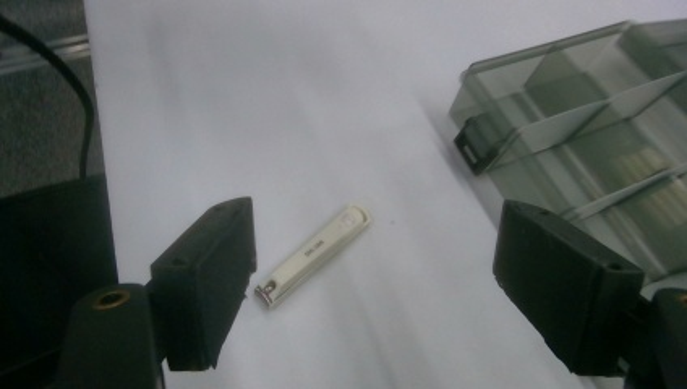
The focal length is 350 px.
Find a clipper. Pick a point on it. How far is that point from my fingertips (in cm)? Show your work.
Where the fingertips would meet: pixel (370, 215), depth ≈ 11.2 cm
Clipper: pixel (315, 253), depth ≈ 17.4 cm
Forward = object depth - fingertip depth = 17.4 - 11.2 = 6.2 cm
Right of the fingertips ≈ -2.2 cm
Down from the fingertips ≈ 2.3 cm
Distance = √(forward² + right² + down²) = √(6.2² + (-2.2)² + 2.3²) = 7.0 cm
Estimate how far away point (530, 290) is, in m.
0.08
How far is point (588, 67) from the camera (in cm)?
25.8
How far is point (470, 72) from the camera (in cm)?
20.1
